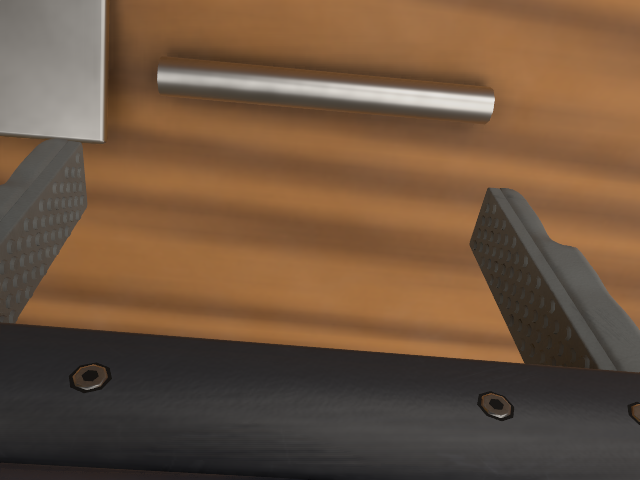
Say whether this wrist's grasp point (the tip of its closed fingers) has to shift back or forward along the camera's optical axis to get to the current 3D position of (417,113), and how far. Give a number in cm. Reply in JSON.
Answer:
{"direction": "forward", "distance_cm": 8.2}

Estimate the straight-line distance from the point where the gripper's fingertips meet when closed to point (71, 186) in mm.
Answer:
57

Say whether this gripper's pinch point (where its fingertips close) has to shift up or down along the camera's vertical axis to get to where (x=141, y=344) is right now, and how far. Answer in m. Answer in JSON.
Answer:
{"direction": "down", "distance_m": 0.026}

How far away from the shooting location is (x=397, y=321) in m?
0.326

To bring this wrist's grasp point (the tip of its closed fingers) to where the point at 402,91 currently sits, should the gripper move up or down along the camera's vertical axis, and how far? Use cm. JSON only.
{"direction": "up", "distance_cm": 5.0}

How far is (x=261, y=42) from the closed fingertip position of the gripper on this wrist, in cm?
10.7

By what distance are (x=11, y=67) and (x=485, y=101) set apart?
19.3 cm

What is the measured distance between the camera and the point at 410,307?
1.053ft

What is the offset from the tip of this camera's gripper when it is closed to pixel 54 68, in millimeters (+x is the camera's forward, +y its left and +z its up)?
(66, 97, 56)

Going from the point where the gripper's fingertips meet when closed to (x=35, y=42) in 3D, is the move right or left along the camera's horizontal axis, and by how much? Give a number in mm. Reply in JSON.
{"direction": "left", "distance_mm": 103}

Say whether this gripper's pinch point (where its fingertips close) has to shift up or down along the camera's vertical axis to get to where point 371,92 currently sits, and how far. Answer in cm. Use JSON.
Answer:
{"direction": "up", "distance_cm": 4.9}

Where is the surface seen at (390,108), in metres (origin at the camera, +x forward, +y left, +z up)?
(0.243, -0.030, 0.056)

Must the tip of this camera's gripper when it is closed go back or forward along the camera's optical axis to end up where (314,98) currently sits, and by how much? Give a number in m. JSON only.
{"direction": "forward", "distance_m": 0.076}

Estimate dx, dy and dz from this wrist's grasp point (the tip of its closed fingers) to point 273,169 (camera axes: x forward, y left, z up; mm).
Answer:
(110, 13, 21)

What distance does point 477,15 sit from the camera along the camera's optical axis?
0.783 ft

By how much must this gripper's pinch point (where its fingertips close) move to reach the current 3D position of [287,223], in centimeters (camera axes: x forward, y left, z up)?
(12.6, 0.7, -0.4)

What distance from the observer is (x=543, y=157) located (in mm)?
274

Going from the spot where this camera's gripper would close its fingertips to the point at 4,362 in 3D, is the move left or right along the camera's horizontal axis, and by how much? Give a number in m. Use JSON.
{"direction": "left", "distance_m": 0.029}
